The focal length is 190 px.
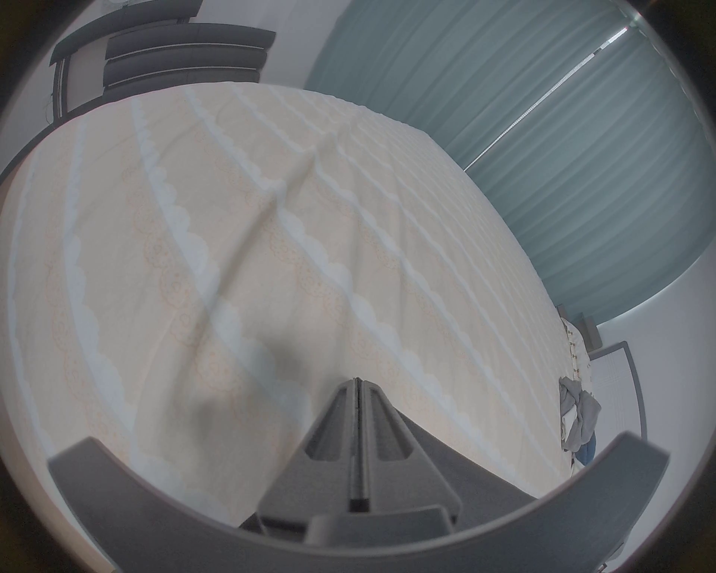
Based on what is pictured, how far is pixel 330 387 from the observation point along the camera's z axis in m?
0.103

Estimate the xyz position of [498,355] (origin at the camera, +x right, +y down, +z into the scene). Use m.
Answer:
(0.194, 0.094, 0.219)

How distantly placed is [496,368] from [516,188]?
4.451ft

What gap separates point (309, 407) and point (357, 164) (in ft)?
0.899

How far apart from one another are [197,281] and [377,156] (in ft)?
1.051

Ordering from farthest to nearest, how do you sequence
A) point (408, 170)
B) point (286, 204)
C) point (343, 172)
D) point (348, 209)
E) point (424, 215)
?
point (408, 170) → point (424, 215) → point (343, 172) → point (348, 209) → point (286, 204)

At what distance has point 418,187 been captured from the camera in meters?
0.313

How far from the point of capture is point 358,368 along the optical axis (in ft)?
0.384

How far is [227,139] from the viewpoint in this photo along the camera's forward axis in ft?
0.460

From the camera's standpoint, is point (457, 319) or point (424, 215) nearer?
point (457, 319)

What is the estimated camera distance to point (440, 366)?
0.155 metres

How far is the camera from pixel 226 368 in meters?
0.079

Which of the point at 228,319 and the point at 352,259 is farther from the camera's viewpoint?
the point at 352,259

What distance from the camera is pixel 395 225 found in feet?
0.693

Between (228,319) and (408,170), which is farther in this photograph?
(408,170)

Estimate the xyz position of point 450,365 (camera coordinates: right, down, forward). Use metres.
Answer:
(0.087, 0.073, 0.162)

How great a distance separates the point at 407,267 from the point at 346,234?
0.227ft

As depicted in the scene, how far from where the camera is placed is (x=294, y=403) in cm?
8.9

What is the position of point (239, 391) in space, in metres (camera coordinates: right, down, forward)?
(-0.057, 0.051, 0.078)

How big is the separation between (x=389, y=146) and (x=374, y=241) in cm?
32.5

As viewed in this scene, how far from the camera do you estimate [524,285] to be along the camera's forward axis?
19.09 inches

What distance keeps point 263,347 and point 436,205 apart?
34.7 cm

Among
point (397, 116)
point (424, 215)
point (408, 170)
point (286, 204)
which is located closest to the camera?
point (286, 204)
